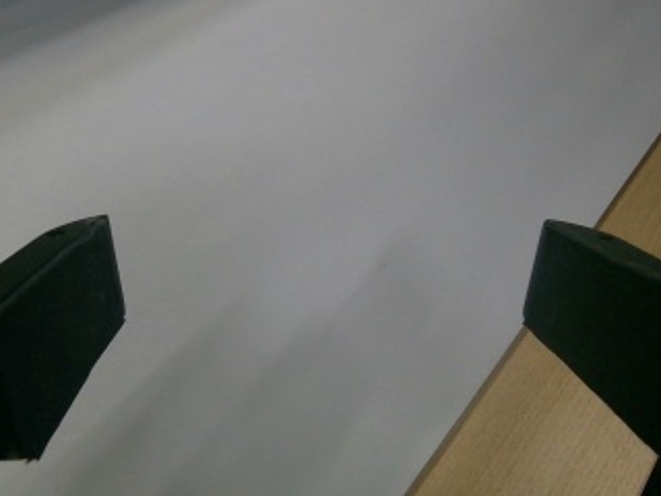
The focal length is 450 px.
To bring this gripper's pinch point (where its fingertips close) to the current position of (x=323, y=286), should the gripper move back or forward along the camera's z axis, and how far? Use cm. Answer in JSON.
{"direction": "forward", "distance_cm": 3.2}

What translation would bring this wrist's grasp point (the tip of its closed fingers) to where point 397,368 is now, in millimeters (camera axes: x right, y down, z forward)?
(19, 34, 22)

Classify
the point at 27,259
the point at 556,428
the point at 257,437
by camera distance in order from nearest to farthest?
the point at 27,259, the point at 257,437, the point at 556,428

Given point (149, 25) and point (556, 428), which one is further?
point (149, 25)

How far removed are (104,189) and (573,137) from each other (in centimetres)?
19.0

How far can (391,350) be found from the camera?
0.448 ft

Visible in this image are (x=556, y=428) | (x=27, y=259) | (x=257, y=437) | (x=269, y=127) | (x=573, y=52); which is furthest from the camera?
(x=573, y=52)

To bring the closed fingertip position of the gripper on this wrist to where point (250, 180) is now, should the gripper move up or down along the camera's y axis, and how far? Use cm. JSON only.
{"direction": "up", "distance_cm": 2.6}

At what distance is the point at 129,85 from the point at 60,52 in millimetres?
36

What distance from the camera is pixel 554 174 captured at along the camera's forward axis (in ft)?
0.611

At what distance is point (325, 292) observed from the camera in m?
0.143

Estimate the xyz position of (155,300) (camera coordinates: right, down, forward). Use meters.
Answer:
(-0.053, 0.016, 0.132)

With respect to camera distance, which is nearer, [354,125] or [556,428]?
[556,428]

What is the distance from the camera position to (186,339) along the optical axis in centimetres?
12.7

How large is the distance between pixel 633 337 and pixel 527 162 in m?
0.126

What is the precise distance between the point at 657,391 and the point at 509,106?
0.522 ft

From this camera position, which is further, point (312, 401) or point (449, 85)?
point (449, 85)

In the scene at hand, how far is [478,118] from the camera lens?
0.642 feet

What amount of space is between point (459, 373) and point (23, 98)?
0.610 ft

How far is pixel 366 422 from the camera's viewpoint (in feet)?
0.408

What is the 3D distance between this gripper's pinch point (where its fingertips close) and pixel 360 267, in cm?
3.9

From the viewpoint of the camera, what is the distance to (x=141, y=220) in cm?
14.5

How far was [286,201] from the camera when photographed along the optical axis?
15.8 centimetres

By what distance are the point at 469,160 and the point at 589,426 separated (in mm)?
102

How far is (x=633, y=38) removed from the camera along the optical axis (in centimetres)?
24.5

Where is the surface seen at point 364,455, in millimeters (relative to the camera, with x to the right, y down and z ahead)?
(9, 55, 120)

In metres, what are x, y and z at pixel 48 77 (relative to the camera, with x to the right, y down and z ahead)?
(-0.114, -0.069, 0.171)
